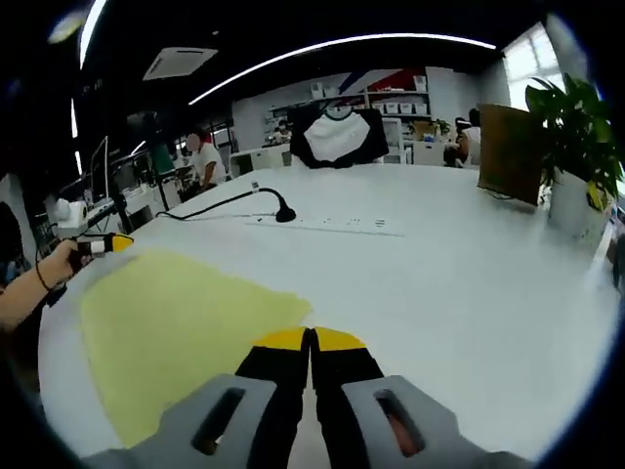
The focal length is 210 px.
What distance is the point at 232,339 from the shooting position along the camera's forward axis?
0.155m

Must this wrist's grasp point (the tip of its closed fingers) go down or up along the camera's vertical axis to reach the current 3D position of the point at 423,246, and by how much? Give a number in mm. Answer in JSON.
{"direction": "up", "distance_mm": 38}

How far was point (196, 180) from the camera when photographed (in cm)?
207.3

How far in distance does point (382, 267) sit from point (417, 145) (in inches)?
98.64

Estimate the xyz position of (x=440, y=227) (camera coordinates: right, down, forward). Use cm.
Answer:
(20.8, -1.0, 28.2)

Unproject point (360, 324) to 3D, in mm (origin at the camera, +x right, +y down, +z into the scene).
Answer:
(43, 78, 160)

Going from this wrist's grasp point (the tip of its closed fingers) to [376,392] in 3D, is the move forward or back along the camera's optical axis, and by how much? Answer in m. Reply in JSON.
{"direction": "back", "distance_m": 0.080}

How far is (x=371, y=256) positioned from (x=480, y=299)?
0.143 m

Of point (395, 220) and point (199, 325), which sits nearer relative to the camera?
point (199, 325)

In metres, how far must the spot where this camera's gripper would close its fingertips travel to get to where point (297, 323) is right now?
0.053

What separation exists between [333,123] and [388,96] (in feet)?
13.603

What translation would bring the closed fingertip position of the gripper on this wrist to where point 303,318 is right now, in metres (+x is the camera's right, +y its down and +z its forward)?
(-0.018, 0.021, 0.047)

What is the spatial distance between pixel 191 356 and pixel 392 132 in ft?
7.181

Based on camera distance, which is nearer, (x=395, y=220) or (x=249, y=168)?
(x=395, y=220)

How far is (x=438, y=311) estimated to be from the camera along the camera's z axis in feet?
0.500

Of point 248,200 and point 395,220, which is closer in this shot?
point 395,220

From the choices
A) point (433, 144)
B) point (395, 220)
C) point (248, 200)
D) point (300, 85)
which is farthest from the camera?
point (300, 85)

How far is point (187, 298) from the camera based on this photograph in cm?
20.7

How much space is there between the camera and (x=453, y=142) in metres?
2.116

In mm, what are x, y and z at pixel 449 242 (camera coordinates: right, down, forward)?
(195, 13, 242)

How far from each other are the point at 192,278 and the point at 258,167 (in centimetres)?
340.4

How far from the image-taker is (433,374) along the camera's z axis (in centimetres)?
10.2

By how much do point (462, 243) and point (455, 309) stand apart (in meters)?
0.129

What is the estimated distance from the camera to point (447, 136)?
7.035 feet

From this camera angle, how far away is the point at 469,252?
21.4 centimetres

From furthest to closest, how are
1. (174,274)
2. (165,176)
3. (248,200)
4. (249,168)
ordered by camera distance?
(249,168)
(165,176)
(248,200)
(174,274)

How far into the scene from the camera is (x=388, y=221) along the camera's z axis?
12.72 inches
